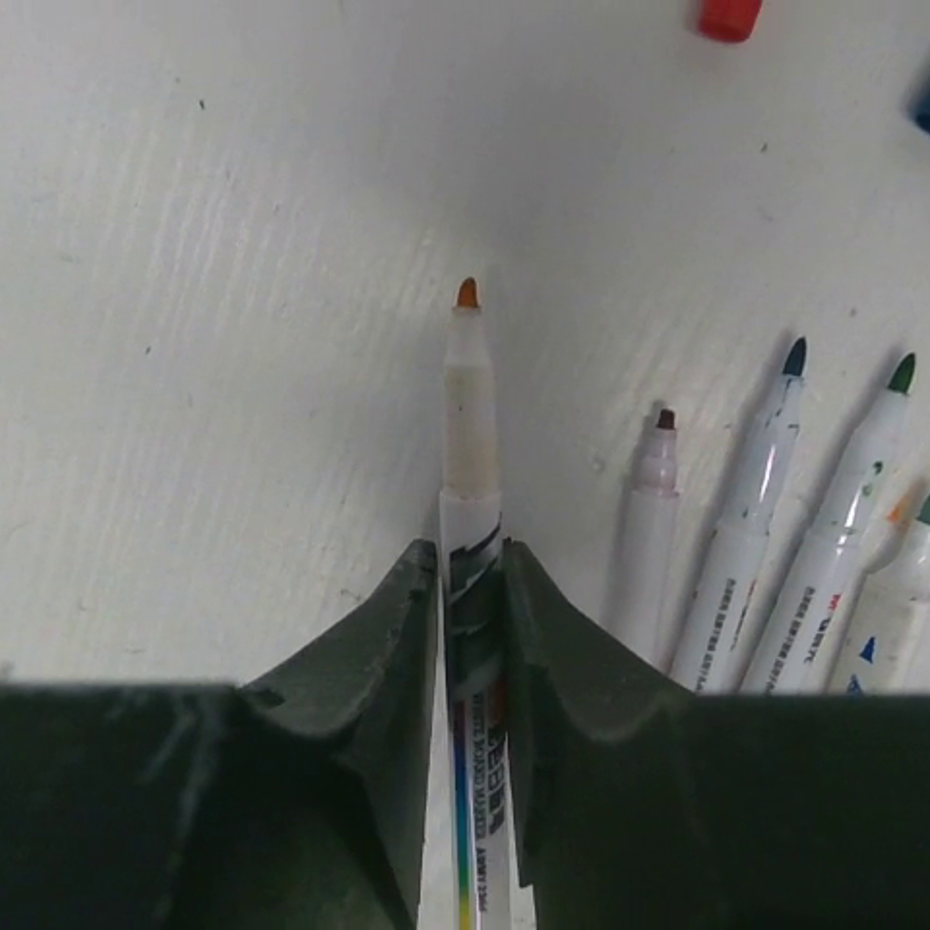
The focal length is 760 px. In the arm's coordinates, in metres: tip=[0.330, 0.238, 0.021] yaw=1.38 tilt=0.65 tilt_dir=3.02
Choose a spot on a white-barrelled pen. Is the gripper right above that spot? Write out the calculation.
White-barrelled pen: at (471, 460)
Where the gripper would land: (470, 559)
Offset right in the image ≈ 0.000 m
Offset up in the image ≈ 0.021 m
Image right, in the arm's axes = (cos(yaw), sin(yaw)) = (cos(1.38), sin(1.38)) = (0.190, 0.982)
Image up, in the arm's axes = (-sin(yaw), cos(yaw)) = (-0.982, 0.190)
Move = offset right * image right + offset up * image up = 0.000 * (0.190, 0.982) + 0.021 * (-0.982, 0.190) = (-0.021, 0.004) m
New position = tip + move = (0.330, 0.238) + (-0.021, 0.004) = (0.309, 0.242) m
Length of the move = sqrt((-0.021)^2 + 0.004^2) = 0.021 m
Lined up (within 0.02 m)? 0.021 >= 0.02, so no
